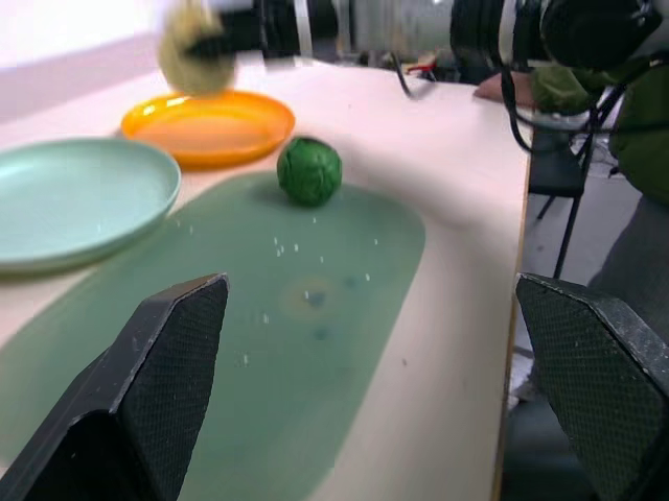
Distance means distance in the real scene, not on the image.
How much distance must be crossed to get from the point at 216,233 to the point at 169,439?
277 millimetres

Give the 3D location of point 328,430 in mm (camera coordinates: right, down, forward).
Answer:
(-2, 92, 212)

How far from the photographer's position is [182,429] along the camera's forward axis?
7.2 cm

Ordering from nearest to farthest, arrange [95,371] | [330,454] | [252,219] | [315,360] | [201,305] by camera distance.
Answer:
1. [95,371]
2. [201,305]
3. [330,454]
4. [315,360]
5. [252,219]

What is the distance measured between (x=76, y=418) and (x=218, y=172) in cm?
38.4

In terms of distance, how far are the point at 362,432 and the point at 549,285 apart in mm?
154

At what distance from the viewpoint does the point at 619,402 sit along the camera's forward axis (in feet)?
0.21

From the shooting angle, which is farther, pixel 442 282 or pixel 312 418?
pixel 442 282

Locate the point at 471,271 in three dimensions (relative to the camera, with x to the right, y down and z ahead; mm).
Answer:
(107, 15, 319)

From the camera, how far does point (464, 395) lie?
0.769 ft

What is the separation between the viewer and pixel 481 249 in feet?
1.13

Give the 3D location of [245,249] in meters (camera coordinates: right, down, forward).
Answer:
(-0.068, -0.002, 0.319)

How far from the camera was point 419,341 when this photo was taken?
26.2cm

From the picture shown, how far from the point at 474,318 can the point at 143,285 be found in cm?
22.7

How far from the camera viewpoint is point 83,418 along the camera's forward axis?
55 millimetres

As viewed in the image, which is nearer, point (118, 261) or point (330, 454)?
point (330, 454)

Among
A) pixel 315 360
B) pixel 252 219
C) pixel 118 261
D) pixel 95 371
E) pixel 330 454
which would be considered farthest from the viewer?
pixel 252 219

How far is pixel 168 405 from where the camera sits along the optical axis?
0.07 metres

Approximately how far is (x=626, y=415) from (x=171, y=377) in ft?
0.24

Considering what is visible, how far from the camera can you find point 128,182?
0.38 m

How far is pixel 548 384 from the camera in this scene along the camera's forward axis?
8.7cm

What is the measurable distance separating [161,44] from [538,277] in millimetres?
347

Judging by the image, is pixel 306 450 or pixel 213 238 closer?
pixel 306 450
